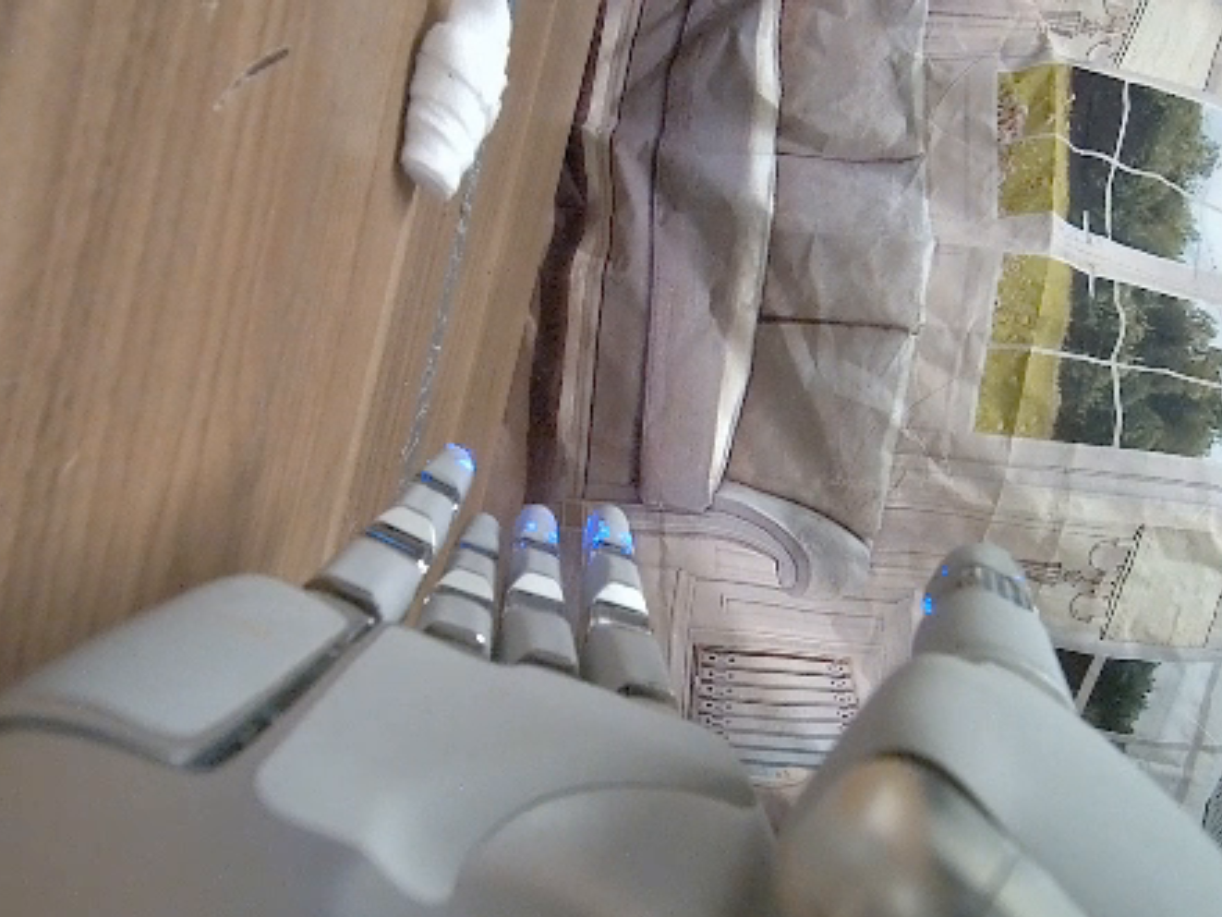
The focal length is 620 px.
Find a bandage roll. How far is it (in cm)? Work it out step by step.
Pixel: (464, 84)
Endpoints: (410, 85), (499, 104)
Span in pixels = sqrt((499 - 410)^2 + (104 - 85)^2) = 91 px
Real span: about 3.6 cm
Depth = focal length * real span / span in pixels = 620 * 3.6 / 91 = 24.5 cm
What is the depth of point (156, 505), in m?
0.166
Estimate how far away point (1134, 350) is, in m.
0.577
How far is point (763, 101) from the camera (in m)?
0.628
